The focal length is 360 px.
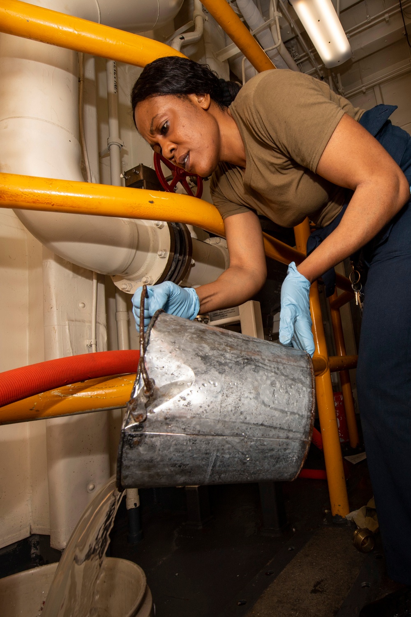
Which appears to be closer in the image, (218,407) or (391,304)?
(218,407)

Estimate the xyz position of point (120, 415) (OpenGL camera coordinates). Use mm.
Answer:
(-435, -549, -1839)

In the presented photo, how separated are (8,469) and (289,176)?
5.05ft

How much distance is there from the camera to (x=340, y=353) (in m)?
2.33

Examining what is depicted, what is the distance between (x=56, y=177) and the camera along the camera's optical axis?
1258 millimetres

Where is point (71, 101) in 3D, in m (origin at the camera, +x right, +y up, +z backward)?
(-0.52, 0.81, -1.41)

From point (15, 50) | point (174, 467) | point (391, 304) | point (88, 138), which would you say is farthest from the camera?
point (88, 138)

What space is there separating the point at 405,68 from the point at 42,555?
4.56m

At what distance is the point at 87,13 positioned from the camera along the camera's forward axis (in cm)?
147

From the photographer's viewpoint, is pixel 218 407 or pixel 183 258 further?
pixel 183 258

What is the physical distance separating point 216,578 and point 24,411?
39.7 inches

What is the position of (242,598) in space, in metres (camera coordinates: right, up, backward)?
(0.11, -0.89, -1.10)

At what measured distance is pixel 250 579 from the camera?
3.91ft

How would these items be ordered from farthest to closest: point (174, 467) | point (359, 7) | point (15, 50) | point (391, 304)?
1. point (359, 7)
2. point (15, 50)
3. point (391, 304)
4. point (174, 467)

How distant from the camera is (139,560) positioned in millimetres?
1441

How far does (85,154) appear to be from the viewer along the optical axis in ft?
5.68

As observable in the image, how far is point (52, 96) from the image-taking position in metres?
1.32

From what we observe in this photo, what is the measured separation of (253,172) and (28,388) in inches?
30.5

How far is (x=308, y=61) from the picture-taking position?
349 cm

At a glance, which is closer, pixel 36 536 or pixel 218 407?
pixel 218 407

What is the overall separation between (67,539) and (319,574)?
908 millimetres

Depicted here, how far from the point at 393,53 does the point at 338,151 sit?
372 centimetres

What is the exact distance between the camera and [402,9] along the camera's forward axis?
2.92 metres
